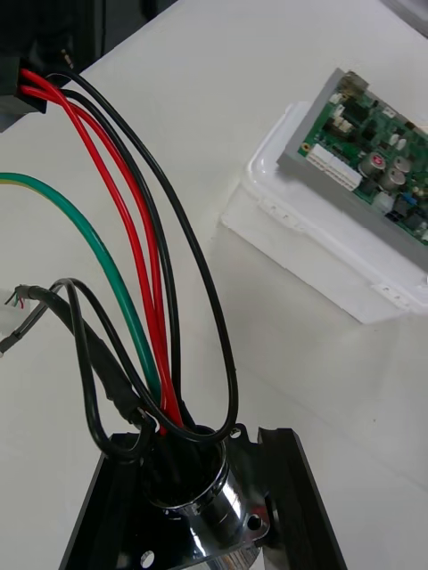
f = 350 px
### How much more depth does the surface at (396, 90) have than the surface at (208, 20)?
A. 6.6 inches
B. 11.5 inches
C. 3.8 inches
C. 3.8 inches

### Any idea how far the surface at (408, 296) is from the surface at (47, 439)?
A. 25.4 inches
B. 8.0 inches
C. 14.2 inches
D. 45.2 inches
C. 14.2 inches

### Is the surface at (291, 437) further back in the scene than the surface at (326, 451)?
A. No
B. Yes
A. No

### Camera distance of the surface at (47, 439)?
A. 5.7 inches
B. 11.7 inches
B. 11.7 inches

